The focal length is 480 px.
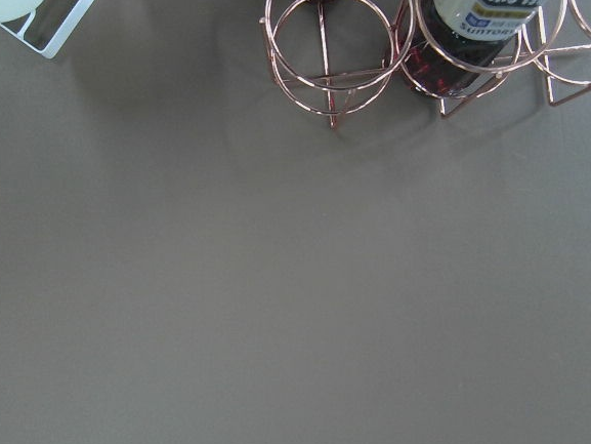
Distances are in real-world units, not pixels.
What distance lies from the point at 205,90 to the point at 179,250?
5.23 inches

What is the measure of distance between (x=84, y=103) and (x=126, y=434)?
0.273 m

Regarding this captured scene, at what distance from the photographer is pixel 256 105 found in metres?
0.391

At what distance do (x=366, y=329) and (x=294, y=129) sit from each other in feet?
0.568

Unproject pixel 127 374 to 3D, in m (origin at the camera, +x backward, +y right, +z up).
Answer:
(-0.389, -0.137, -0.125)

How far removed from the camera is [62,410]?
389 mm

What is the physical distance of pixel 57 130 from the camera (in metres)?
0.393

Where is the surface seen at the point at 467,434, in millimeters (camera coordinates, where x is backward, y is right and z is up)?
(-384, 139, -172)

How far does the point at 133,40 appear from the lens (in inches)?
15.47

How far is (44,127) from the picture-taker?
393 mm

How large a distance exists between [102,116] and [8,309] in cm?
17.6

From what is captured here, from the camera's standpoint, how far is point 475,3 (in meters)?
0.248

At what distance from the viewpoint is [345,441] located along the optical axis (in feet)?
1.266

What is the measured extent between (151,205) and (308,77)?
167 mm

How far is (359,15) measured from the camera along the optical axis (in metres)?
0.391

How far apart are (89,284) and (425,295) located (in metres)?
0.275

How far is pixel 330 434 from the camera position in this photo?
38.6 cm

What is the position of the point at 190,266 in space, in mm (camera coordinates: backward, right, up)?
(-390, -86, -36)
